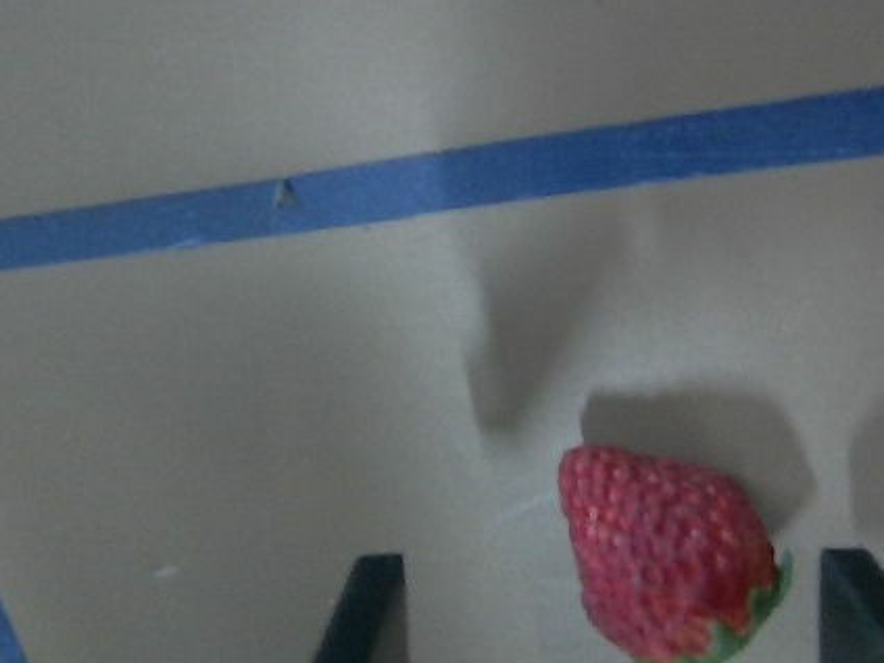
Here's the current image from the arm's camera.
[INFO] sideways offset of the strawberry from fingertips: Right by 1 cm
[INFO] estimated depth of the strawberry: 14 cm
